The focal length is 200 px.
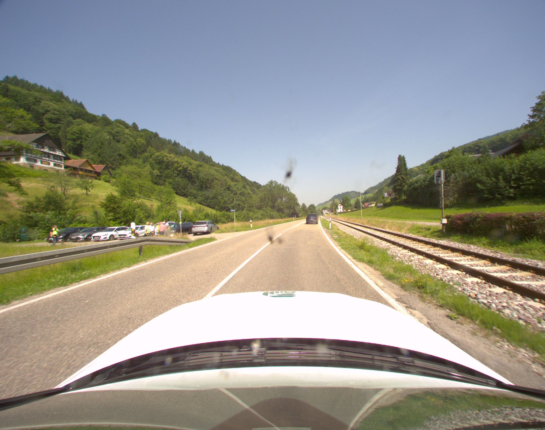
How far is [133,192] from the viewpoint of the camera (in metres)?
48.3

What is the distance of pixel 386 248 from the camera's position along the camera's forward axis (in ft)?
27.6

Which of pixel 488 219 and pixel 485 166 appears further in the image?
pixel 485 166

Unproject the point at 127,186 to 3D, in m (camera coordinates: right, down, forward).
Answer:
(-33.19, -5.95, 45.37)

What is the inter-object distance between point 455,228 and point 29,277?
20447 millimetres

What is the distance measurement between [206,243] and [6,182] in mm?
40482

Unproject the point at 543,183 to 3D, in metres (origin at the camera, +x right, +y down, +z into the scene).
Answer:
(43.90, -4.88, 33.50)

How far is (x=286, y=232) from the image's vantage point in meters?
18.3

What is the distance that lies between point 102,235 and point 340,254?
2528 centimetres

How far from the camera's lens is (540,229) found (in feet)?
25.5

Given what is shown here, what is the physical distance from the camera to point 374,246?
8517 mm

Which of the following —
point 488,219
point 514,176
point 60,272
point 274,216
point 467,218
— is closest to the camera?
point 60,272

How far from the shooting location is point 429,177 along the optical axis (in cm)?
5576

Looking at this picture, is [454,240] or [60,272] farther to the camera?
[454,240]

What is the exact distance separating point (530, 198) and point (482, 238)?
42.2m

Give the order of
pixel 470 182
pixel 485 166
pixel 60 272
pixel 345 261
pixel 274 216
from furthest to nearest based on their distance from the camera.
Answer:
pixel 274 216 → pixel 470 182 → pixel 485 166 → pixel 60 272 → pixel 345 261

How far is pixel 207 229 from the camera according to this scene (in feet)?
69.4

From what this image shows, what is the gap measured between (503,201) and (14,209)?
9456 cm

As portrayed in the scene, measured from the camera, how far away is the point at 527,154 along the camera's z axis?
42.6 meters

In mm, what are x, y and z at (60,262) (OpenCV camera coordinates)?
(-5205, 1162, 4922)

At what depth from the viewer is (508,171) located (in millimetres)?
36851

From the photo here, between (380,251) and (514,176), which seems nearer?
(380,251)

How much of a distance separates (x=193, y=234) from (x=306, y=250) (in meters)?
15.6
